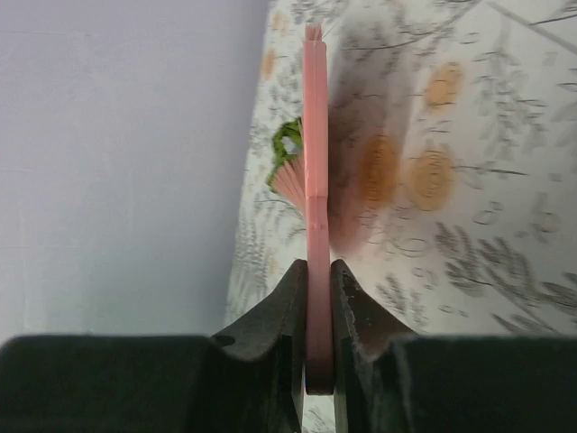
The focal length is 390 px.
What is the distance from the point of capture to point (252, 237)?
39.3 cm

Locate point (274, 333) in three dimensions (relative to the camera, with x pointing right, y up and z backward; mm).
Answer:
(-3, -24, -80)

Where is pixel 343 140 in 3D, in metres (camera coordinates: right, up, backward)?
(0.033, 0.046, -0.233)

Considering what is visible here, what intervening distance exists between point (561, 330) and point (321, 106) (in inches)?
4.15

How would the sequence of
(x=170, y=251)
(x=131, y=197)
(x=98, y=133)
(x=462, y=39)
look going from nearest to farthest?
(x=462, y=39) → (x=98, y=133) → (x=131, y=197) → (x=170, y=251)

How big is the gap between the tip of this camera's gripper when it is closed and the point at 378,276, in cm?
5.6

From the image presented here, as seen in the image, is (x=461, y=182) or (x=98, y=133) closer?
(x=461, y=182)

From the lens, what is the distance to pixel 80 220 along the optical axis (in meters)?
0.443

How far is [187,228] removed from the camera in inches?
19.07

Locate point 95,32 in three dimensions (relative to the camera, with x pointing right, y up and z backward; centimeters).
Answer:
(-18.5, 17.7, -39.1)

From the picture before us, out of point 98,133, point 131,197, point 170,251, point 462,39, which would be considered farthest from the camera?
point 170,251

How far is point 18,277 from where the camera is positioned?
0.442 metres

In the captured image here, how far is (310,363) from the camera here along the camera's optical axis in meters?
0.105

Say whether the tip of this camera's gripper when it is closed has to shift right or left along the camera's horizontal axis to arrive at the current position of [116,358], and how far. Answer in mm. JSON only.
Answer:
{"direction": "left", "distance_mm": 26}

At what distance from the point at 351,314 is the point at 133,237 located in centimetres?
42.5

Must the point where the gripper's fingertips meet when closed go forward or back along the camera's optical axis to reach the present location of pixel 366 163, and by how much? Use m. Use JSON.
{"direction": "forward", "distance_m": 0.060}

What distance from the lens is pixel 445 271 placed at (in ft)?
0.492

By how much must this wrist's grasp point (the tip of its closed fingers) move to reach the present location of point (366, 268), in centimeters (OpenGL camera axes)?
(2.9, -0.7, -5.5)

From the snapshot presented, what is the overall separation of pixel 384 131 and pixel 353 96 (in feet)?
0.136

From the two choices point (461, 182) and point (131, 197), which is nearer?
point (461, 182)

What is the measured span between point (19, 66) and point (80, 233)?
0.564 feet

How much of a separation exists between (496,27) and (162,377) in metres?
0.155

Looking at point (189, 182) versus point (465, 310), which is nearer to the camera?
point (465, 310)

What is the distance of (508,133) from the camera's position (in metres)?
0.127

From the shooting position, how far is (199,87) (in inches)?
17.19

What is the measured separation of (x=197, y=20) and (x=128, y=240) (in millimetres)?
254

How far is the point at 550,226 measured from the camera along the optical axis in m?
0.111
